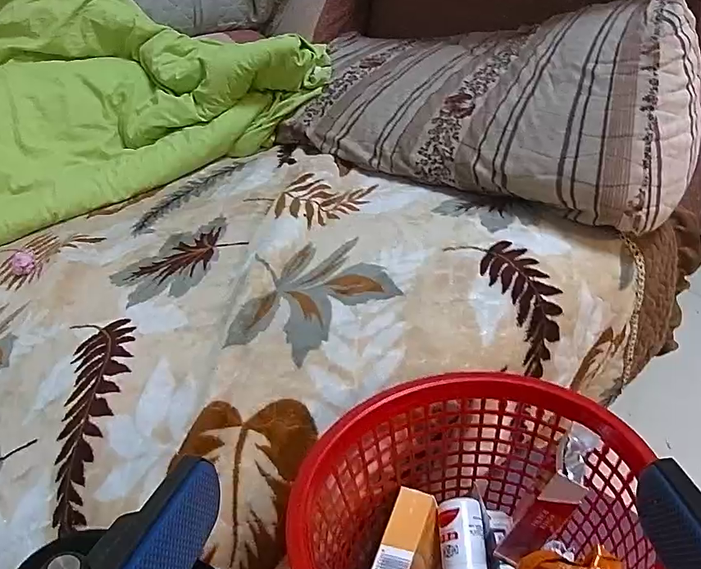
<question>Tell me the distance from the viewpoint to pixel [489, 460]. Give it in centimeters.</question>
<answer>32.9</answer>
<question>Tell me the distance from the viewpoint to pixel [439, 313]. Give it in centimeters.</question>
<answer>38.4</answer>
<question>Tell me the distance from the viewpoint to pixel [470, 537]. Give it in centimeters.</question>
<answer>29.1</answer>
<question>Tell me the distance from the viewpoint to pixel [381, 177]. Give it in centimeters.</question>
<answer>64.7</answer>
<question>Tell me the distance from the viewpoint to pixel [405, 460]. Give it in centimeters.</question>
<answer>32.2</answer>
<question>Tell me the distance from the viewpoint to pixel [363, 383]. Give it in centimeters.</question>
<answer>33.4</answer>
